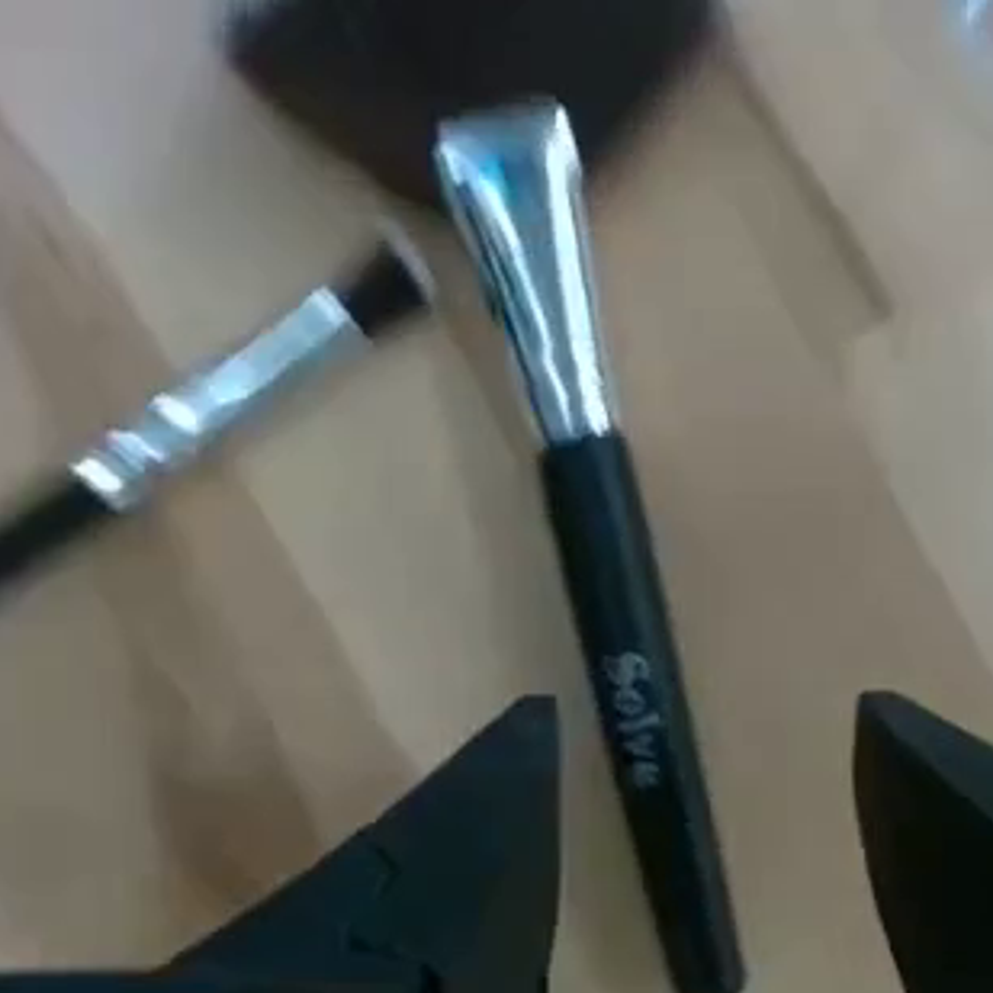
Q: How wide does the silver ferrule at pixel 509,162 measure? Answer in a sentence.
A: Side to side, the width of the silver ferrule at pixel 509,162 is about 1.4 cm.
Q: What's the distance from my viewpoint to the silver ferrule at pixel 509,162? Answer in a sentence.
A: Relative to the camera, the silver ferrule at pixel 509,162 sits at a depth of 13.3 cm.
